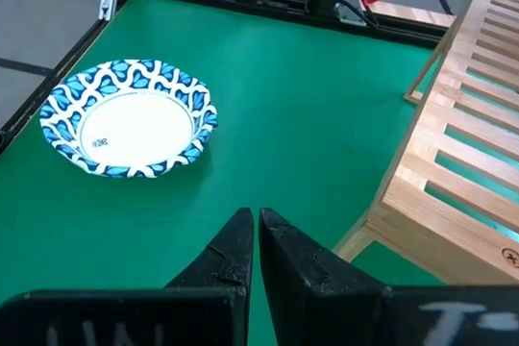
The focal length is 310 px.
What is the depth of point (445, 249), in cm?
13.5
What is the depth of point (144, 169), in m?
0.29
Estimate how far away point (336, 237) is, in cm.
31.9
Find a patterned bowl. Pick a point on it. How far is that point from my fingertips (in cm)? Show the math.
Where the fingertips would meet: pixel (263, 227), depth: about 10.9 cm
Patterned bowl: pixel (128, 115), depth: about 38.4 cm
Ahead = object depth - fingertip depth = 38.4 - 10.9 = 27.5 cm
Right of the fingertips: about -13.9 cm
Down from the fingertips: about -9.0 cm
Total distance = sqrt(ahead^2 + right^2 + down^2) = sqrt(27.5^2 + (-13.9)^2 + (-9.0)^2) = 32.1 cm
